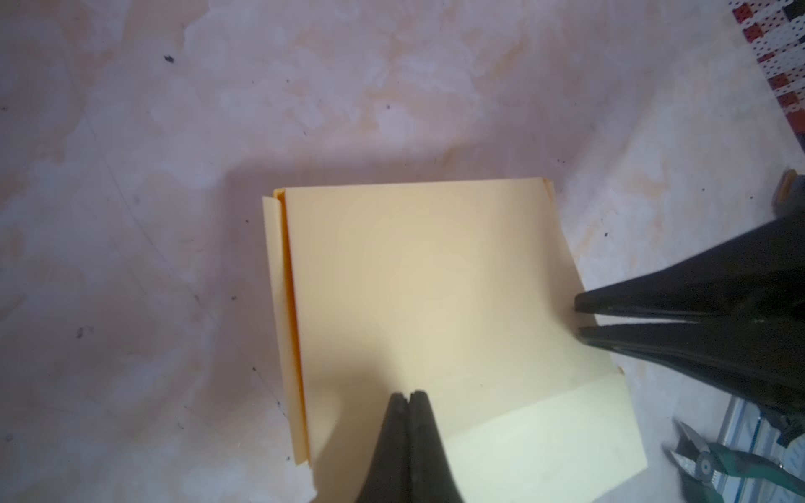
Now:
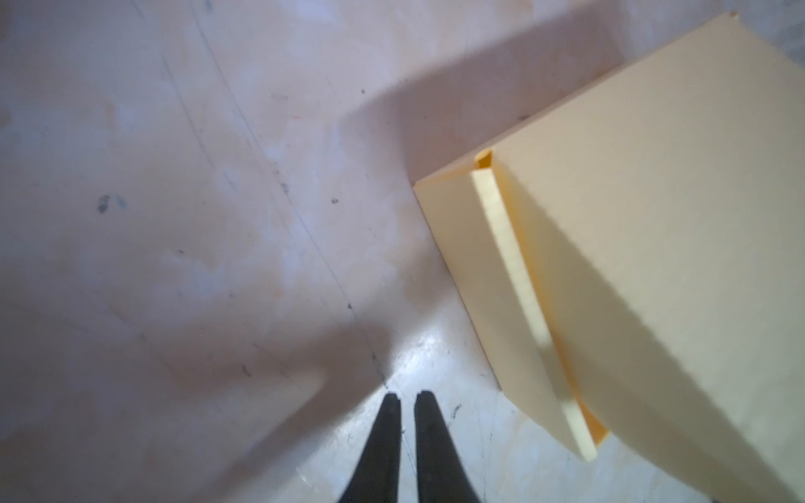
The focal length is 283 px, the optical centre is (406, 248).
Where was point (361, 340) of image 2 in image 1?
[266, 392]
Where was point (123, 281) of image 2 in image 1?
[93, 378]
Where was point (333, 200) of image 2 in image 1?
[233, 297]
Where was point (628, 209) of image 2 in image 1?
[391, 283]
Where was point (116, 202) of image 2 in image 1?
[87, 330]
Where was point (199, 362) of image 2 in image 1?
[146, 424]
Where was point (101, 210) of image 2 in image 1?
[77, 337]
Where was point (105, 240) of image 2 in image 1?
[81, 355]
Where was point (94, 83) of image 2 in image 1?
[71, 264]
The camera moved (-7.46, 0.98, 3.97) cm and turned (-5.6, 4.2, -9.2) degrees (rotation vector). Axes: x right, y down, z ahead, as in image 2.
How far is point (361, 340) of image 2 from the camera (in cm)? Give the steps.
In image 1: (266, 392)
Lens distortion: small, but non-square pixels can throw off triangulation
Depth ≈ 10.5 cm
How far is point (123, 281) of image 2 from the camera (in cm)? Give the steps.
In image 1: (93, 378)
Lens distortion: small
Corrected for the turn = (93, 378) rotated by (5.6, -4.2, 9.2) degrees = (38, 301)
Disparity in x = 38 - 123 = -85 px
Pixels from centre = 38 - 406 = -368 px
Depth = (focal length * move right - pixels from centre * move ahead) / disparity = (283 * (-7.46) - (-368) * 3.97) / (-85) = (-2111.18 - (-1460.96)) / (-85) = -650.22 / (-85) = 7.6 cm
